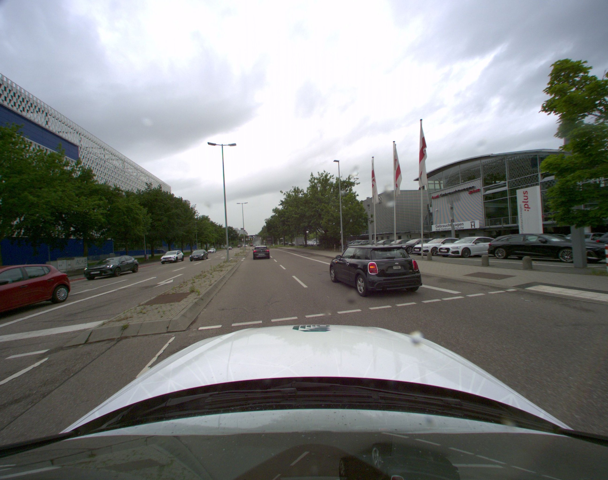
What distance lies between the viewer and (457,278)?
8.25 metres

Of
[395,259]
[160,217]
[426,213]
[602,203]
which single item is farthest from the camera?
[160,217]

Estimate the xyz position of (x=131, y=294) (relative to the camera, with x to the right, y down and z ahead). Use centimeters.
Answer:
(-673, 208, 864)

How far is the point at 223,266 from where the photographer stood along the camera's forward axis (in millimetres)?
16006

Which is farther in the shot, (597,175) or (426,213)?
(426,213)

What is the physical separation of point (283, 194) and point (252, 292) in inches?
1212

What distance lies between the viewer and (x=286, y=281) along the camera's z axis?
930cm

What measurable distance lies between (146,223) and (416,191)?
53.7 m

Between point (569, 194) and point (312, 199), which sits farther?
point (312, 199)

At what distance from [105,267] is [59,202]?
1085 cm

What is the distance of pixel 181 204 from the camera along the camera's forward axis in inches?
2357

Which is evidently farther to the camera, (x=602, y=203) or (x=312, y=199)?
(x=312, y=199)

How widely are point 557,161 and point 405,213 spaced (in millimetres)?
44163

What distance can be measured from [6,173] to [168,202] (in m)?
34.7

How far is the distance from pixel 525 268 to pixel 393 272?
6802 millimetres

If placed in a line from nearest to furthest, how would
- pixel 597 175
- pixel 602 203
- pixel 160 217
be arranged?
pixel 597 175
pixel 602 203
pixel 160 217

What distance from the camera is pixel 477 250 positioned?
14.9 meters

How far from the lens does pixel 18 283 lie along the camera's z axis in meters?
6.79

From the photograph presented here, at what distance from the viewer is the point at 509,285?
21.6 feet

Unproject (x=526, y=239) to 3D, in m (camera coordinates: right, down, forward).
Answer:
(11.77, 0.07, 12.25)

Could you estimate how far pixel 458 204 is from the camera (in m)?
33.2

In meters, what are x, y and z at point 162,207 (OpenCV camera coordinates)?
(-35.20, -7.39, 55.12)

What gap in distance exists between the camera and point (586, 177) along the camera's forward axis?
6.61 m
